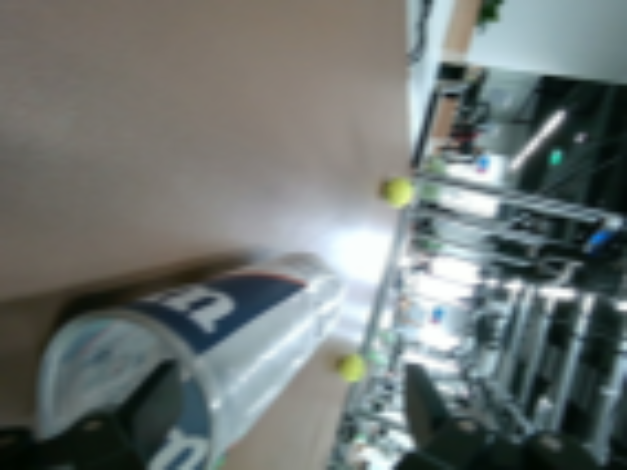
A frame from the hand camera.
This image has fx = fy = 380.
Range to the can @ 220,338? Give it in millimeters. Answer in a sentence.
The distance from the camera to the can @ 220,338 comes out to 157 millimeters.
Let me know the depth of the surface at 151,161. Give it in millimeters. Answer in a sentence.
In this image, the depth of the surface at 151,161 is roughly 167 millimeters.
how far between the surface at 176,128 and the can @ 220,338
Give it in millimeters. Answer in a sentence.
A string stretched from the surface at 176,128 to the can @ 220,338 would measure 98 millimeters.
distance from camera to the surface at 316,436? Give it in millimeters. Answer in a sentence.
Looking through the camera, the surface at 316,436 is about 937 millimeters away.
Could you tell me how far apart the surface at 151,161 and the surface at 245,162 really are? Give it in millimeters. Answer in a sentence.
The segment joining the surface at 151,161 and the surface at 245,162 has a length of 84 millimeters.
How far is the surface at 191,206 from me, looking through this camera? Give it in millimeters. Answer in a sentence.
Along the camera's viewing axis, the surface at 191,206 is 203 millimeters out.
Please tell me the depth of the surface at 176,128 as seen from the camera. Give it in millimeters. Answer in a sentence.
Relative to the camera, the surface at 176,128 sits at a depth of 176 millimeters.
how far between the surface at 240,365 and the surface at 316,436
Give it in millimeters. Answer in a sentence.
The real-world distance between the surface at 240,365 and the surface at 316,436 is approximately 892 millimeters.
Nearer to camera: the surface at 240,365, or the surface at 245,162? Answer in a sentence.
Depth-wise, of the surface at 240,365 and the surface at 245,162, the nearer is the surface at 240,365.
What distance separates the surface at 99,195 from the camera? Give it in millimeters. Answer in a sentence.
The distance between the lens and the surface at 99,195 is 145 millimeters.
